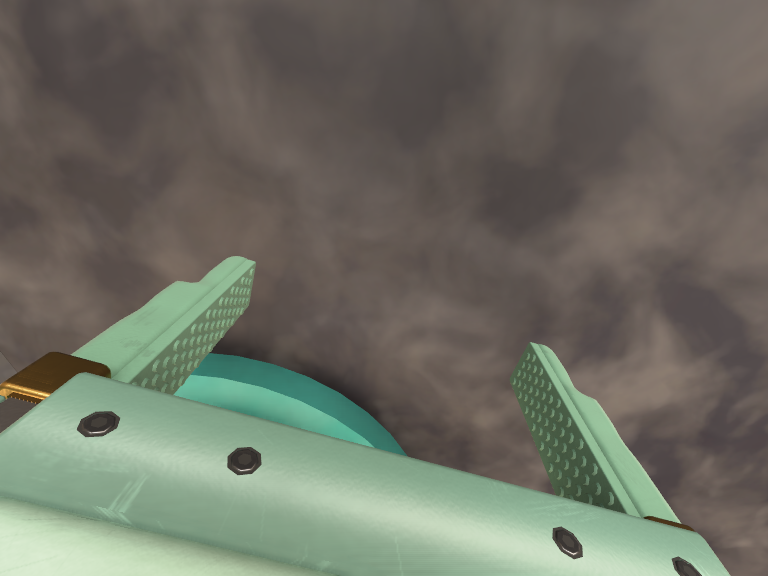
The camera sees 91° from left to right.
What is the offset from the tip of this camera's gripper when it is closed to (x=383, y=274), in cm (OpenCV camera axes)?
(-0.2, -2.0, 1.8)

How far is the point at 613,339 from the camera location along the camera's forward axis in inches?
7.01

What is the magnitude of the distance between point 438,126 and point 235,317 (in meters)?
0.104

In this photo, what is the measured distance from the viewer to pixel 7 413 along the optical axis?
61 mm

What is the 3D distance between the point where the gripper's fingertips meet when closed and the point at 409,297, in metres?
0.026

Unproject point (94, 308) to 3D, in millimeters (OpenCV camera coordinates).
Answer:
(-141, 10, 185)

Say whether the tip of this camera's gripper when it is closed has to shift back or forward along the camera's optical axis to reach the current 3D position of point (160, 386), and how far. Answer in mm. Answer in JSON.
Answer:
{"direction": "back", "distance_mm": 60}

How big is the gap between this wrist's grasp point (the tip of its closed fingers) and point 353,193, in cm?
5.5

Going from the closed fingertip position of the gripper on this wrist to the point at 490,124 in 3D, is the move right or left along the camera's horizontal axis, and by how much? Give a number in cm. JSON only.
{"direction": "right", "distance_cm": 3.8}

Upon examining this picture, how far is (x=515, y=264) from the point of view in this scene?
0.542ft

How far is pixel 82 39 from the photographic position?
13.8 cm

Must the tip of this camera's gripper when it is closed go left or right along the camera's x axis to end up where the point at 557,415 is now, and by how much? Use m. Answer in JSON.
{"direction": "right", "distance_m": 0.052}

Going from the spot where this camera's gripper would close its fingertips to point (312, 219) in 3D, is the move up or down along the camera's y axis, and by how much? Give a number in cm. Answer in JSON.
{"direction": "up", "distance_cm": 4.3}

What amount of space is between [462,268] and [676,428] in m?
0.146

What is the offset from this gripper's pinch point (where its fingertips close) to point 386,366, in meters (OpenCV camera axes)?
(-0.001, 0.025, 0.038)

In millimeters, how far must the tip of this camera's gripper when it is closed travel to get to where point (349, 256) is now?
36

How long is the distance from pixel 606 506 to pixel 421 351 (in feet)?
0.338

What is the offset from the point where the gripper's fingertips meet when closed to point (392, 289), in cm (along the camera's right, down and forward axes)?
(0.2, -1.3, 2.1)

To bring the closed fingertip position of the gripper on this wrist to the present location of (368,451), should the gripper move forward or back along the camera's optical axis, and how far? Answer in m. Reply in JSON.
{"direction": "back", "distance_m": 0.089}

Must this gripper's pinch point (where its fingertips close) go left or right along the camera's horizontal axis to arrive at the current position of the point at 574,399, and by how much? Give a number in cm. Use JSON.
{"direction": "right", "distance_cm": 5.8}
